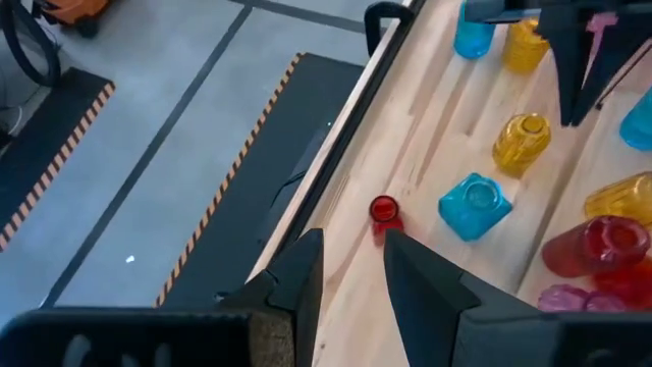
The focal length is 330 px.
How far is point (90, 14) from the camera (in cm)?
224.6
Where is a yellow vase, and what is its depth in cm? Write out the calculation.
Pixel: (524, 138)
Edge pixels: (503, 127), (537, 156)
Apparent span = √((537 − 503)² + (156 − 127)²) = 45 px
Actual span ≈ 6.0 cm
Depth = focal length × actual span / apparent span = 330 × 6.0 / 45 = 44.0 cm
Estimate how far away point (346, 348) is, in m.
0.47
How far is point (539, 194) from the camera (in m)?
0.49
